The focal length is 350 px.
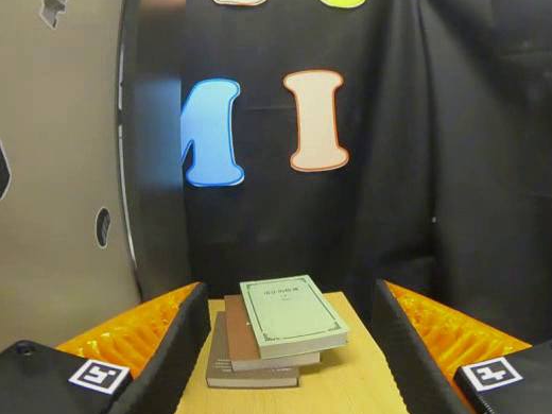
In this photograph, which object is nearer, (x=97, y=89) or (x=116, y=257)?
(x=97, y=89)

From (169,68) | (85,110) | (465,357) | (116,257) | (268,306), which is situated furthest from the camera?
(268,306)

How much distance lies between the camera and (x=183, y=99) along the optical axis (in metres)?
0.71

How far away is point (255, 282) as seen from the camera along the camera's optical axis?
0.73 meters

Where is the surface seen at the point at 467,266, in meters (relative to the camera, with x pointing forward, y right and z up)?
(0.733, 0.462, -0.187)

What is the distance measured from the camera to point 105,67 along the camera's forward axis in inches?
10.60

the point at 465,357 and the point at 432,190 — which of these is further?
the point at 432,190

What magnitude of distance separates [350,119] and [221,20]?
43.9cm

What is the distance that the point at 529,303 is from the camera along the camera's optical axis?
0.60 metres

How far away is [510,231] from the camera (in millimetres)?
638

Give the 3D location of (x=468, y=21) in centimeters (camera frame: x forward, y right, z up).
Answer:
(62.5, 48.6, 50.0)

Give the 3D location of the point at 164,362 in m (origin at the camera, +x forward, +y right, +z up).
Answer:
(0.093, -0.035, -0.057)

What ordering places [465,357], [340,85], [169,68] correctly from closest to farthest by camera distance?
[465,357] < [169,68] < [340,85]

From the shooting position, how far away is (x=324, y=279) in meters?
0.91

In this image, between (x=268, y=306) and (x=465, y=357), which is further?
(x=268, y=306)

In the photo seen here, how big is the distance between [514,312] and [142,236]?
2.603 ft

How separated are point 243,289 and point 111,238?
0.43 m

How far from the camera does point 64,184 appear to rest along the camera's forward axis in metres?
0.22

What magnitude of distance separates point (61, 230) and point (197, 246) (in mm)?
600

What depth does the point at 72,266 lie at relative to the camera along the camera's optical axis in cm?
22.8

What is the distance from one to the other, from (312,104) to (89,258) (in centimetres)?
68.7

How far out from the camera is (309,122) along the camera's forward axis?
80.7 centimetres

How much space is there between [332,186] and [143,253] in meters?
0.59
